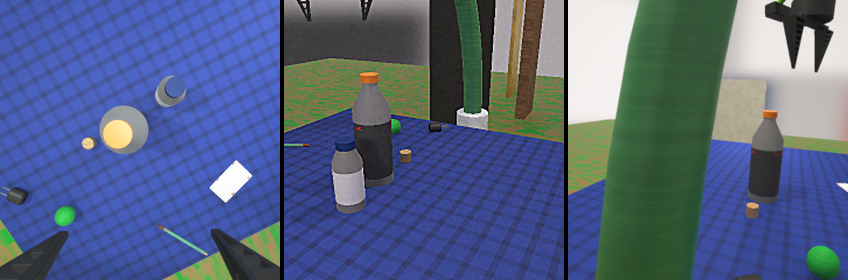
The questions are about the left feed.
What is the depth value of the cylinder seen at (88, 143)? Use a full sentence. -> From the lens, the cylinder seen at (88, 143) is about 371 millimetres away.
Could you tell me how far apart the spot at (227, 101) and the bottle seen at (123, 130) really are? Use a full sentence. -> Measured in 3D, the distance from the spot at (227, 101) to the bottle seen at (123, 130) is 285 millimetres.
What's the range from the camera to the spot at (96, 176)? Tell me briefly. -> The spot at (96, 176) is at a depth of 401 millimetres.
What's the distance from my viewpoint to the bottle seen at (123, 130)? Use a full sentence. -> The bottle seen at (123, 130) is at a depth of 190 millimetres.
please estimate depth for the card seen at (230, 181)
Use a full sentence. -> The range from the camera to the card seen at (230, 181) is 395 millimetres.
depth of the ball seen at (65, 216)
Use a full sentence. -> The image puts the ball seen at (65, 216) at a depth of 375 millimetres.
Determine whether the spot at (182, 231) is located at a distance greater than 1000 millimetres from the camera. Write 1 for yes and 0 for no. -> 0
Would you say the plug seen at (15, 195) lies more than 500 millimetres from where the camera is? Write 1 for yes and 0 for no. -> 0
